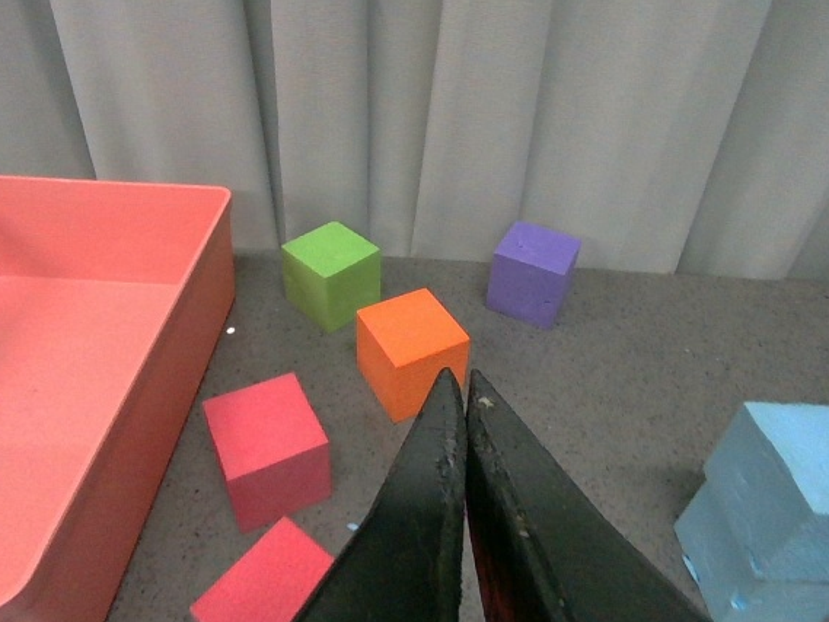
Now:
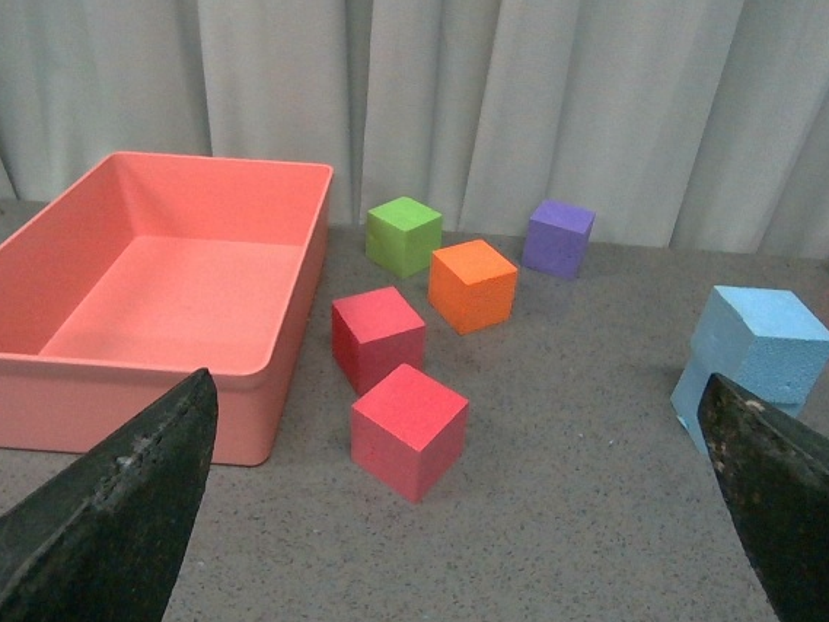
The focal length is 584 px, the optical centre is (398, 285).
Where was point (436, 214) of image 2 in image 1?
[371, 249]
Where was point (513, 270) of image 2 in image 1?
[462, 338]
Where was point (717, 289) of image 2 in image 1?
[749, 408]
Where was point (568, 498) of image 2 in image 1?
out of view
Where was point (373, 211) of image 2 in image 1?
[288, 246]
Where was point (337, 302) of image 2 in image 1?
[209, 402]
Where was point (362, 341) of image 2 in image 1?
[232, 476]
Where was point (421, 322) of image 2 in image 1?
[322, 436]
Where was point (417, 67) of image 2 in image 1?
[340, 54]
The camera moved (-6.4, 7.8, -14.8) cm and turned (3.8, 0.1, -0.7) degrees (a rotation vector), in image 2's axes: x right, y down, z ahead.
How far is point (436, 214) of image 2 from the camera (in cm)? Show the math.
Same point in image 1: (371, 249)
Lens distortion: small
Without the rotation = (371, 249) rotated by (-3.8, -0.1, 0.7) degrees = (370, 287)
Disparity in y = 287 - 214 = 73 px
Pixels from centre = 287 - 285 = 2 px
Depth = (focal length * move down - pixels from centre * move ahead) / disparity = (584 * 7.8 - 2 * (-14.8)) / 73 = (4555.2 - (-29.6)) / 73 = 4584.8 / 73 = 62.8 cm
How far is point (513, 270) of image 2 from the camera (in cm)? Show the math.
Same point in image 1: (462, 338)
Lens distortion: small
Without the rotation = (462, 338) rotated by (-3.8, -0.1, 0.7) degrees = (461, 378)
Disparity in y = 378 - 270 = 108 px
Pixels from centre = 378 - 285 = 93 px
Depth = (focal length * move down - pixels from centre * move ahead) / disparity = (584 * 7.8 - 93 * (-14.8)) / 108 = (4555.2 - (-1376.4)) / 108 = 5931.6 / 108 = 54.9 cm
